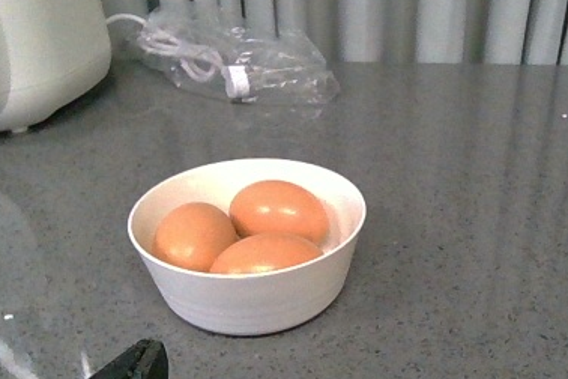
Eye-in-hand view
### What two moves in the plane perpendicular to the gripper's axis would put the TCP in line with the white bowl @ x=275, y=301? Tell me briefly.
Shift 4 cm to the left and 10 cm down.

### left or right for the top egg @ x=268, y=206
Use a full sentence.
Relative to the end effector, the top egg @ x=268, y=206 falls on the left.

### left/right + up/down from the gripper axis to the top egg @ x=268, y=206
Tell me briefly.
Shift 5 cm to the left and 9 cm down.

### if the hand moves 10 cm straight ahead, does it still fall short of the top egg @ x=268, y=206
yes

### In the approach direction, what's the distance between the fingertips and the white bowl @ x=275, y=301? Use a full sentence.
Depth-wise, along the approach, the white bowl lies in front of the fingers by 14 cm.

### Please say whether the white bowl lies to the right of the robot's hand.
no

